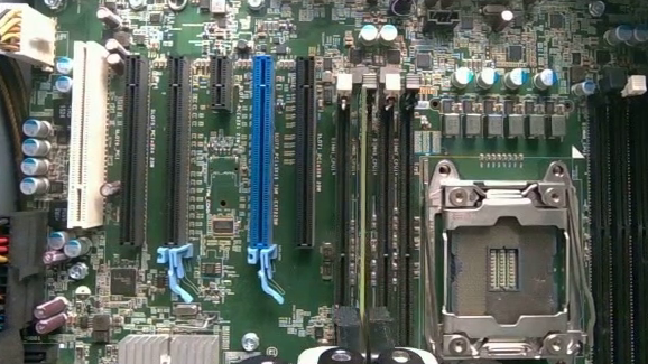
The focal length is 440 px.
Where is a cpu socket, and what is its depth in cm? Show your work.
Position in the image: (503, 266)
Opposite edges: (506, 181), (506, 358)
Span in pixels = 358 - 181 = 177 px
Physical span: about 8.4 cm
Distance = focal length * physical span / span in pixels = 440 * 8.4 / 177 = 20.9 cm
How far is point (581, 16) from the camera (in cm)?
22.2
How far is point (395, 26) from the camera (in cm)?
22.0
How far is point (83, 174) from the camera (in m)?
0.201
